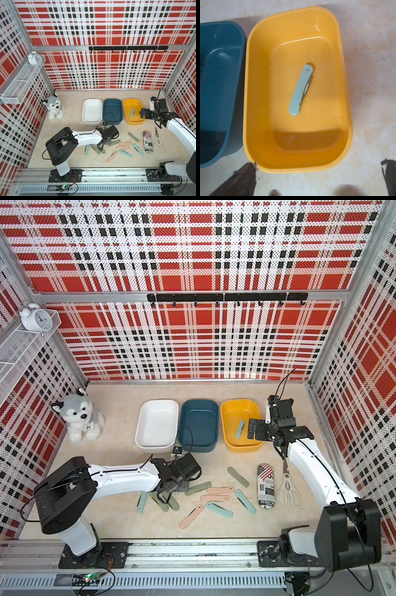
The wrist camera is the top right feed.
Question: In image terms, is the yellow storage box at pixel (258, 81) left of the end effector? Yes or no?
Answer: Yes.

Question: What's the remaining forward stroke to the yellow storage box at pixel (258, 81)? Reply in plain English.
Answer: 177 millimetres more.

